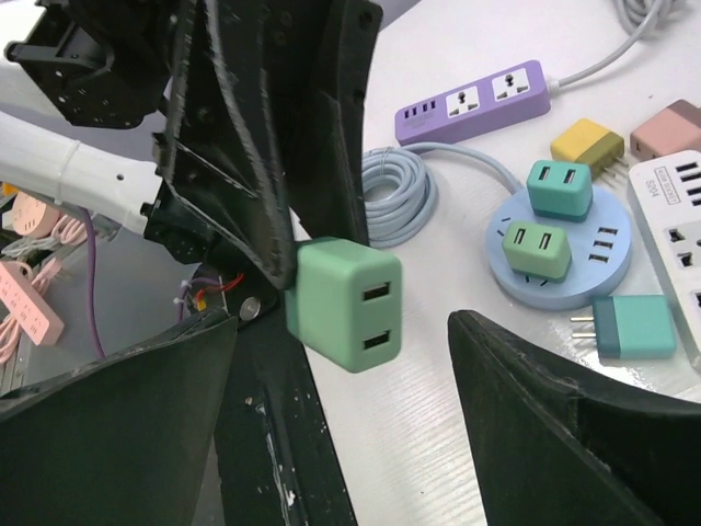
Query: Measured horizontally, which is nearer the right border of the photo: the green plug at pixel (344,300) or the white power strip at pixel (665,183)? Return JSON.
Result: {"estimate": "the white power strip"}
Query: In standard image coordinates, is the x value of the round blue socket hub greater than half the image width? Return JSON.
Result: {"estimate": "yes"}
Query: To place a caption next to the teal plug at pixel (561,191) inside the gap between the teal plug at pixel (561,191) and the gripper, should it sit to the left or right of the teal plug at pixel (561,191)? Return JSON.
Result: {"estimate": "left"}
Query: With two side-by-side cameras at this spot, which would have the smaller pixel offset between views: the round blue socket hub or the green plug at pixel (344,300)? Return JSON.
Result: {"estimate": "the round blue socket hub"}
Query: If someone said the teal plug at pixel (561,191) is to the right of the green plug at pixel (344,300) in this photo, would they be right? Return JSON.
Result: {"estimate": "yes"}
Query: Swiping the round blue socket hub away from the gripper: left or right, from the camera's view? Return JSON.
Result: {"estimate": "right"}
